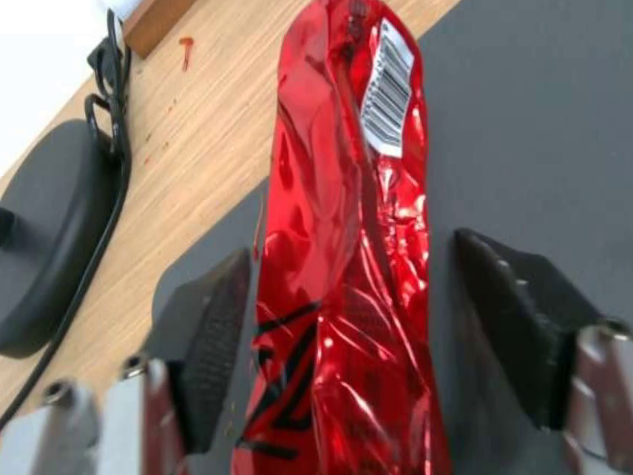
The distance between the lens and the point at column 223, row 200 is 229 mm.
The distance between the lens and the point at column 455, row 1 is 183 mm.
The distance between the lens and the point at column 552, row 319 is 89 mm.
The distance between the lens and the point at column 215, row 125 is 259 mm.
The distance between the lens and the point at column 247, row 159 is 230 mm.
The distance between the lens and the point at column 593, row 123 is 132 mm.
Looking through the camera, the point at column 596, row 180 is about 125 mm away.
The 3D distance between the point at column 215, row 125 and the point at column 596, row 180 comes to 223 mm.
